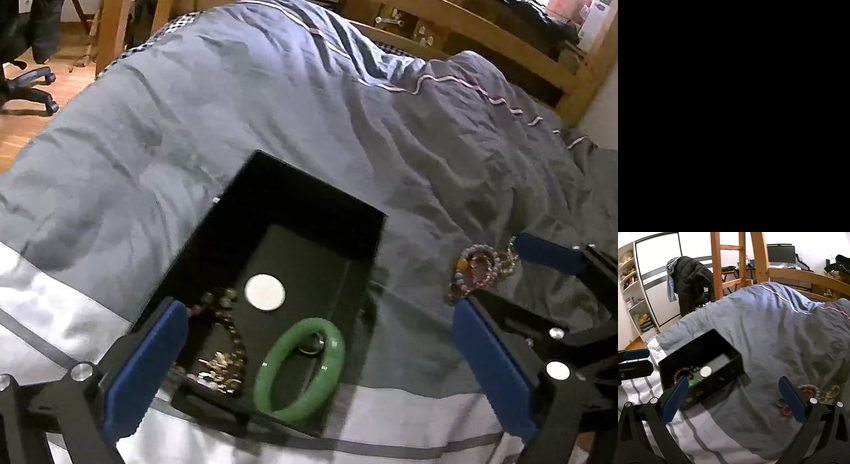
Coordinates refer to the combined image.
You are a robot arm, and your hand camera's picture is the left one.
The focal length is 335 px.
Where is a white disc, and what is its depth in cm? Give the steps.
Pixel: (264, 293)
Edges: (249, 278), (281, 307)
Size in the image = √((281 - 249)² + (307 - 278)²) = 43 px
True size ≈ 3.3 cm
Distance from the camera = focal length × true size / size in the image = 335 × 3.3 / 43 = 25.7 cm
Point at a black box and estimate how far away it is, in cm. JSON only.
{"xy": [293, 197], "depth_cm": 27.6}
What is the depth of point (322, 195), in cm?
26.6
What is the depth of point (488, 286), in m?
0.33
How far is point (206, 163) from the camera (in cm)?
29.6
